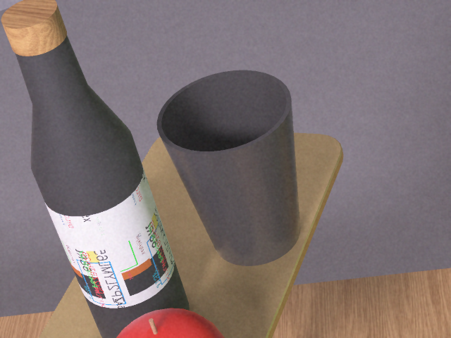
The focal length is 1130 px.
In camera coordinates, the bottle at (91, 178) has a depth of 61 centimetres.
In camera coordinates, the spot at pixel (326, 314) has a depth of 109 centimetres.
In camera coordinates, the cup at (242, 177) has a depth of 68 centimetres.
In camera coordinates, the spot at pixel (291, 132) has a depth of 69 centimetres.
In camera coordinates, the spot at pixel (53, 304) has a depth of 221 centimetres.
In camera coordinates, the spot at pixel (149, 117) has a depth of 263 centimetres.
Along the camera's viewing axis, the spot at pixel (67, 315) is 74 centimetres out.
